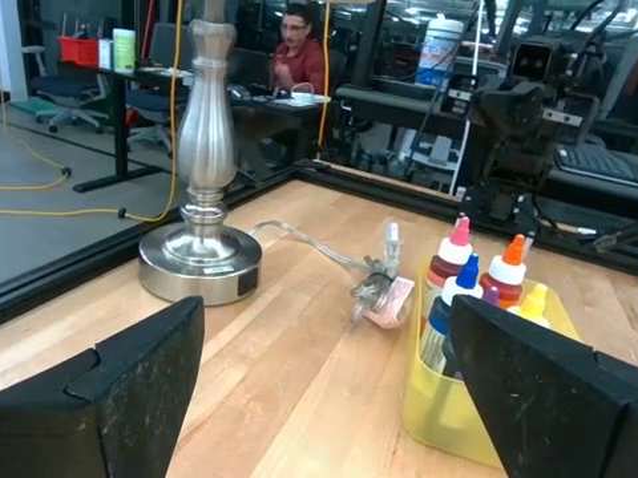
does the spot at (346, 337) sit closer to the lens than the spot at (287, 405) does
nope
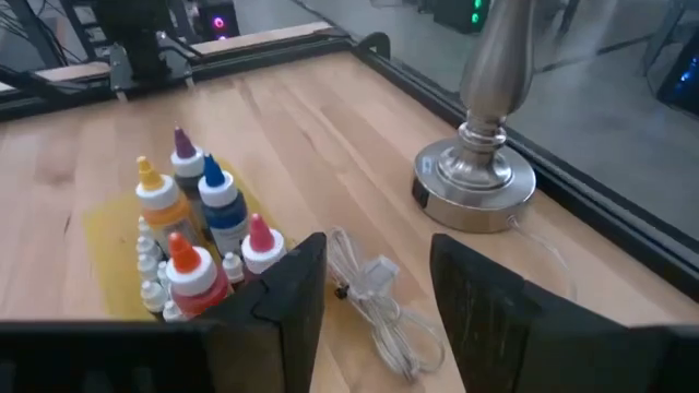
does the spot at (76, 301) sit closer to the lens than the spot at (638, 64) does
yep
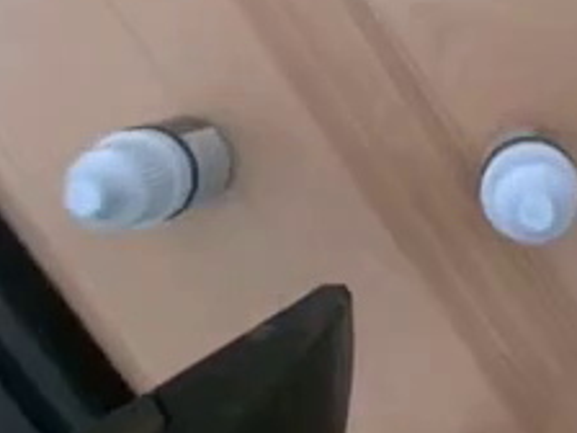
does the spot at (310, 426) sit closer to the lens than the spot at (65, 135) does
yep
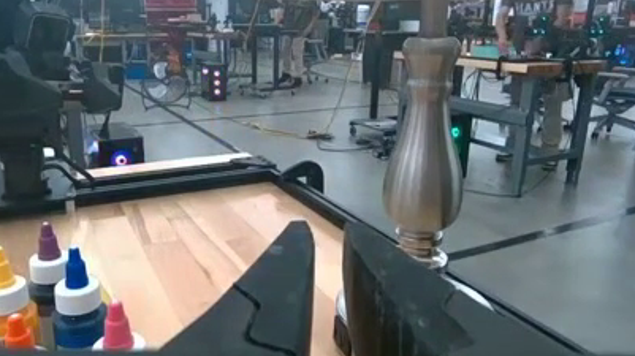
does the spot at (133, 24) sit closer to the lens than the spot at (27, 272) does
nope
